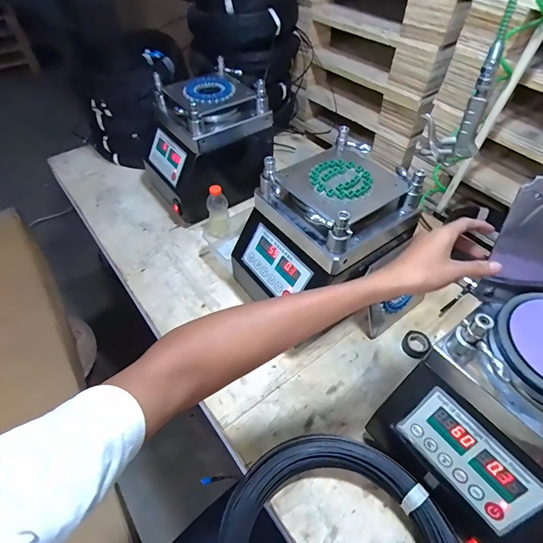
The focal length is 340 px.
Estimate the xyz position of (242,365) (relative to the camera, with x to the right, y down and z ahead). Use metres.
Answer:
(-0.030, 0.096, 0.350)

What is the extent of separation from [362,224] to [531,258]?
230 mm

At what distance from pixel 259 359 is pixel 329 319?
0.090 metres

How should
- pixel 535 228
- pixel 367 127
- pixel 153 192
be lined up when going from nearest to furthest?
pixel 535 228, pixel 153 192, pixel 367 127

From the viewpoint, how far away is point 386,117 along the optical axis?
105.5 cm

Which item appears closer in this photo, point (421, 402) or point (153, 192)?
point (421, 402)

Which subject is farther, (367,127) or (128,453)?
(367,127)

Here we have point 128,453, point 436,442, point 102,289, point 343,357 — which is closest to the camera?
point 128,453

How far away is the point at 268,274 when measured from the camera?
644mm

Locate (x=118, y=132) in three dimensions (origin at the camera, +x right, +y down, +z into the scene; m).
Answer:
(-0.451, -0.410, 1.012)

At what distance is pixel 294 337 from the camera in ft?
1.221

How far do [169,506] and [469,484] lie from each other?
1.081m

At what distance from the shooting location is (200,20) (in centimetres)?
107.5

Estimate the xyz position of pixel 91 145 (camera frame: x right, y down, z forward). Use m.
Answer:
(-0.594, -0.415, 1.136)

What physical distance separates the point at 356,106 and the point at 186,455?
4.340 feet

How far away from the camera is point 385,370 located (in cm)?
65.9

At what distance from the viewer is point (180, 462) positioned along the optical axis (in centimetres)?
119.0

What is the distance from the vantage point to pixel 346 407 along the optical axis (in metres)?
0.612

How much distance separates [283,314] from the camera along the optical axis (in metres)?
0.359

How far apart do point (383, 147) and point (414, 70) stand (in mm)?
238

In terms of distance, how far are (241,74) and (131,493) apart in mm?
1323

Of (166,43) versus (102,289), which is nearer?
(166,43)

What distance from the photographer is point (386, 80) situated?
1.035 metres
